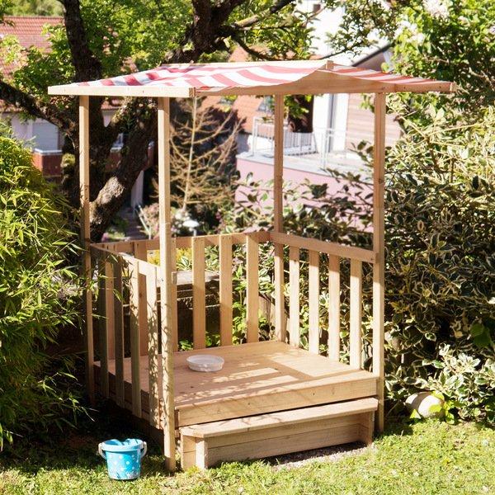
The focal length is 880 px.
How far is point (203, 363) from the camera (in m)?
5.51
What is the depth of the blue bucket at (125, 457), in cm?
467.6
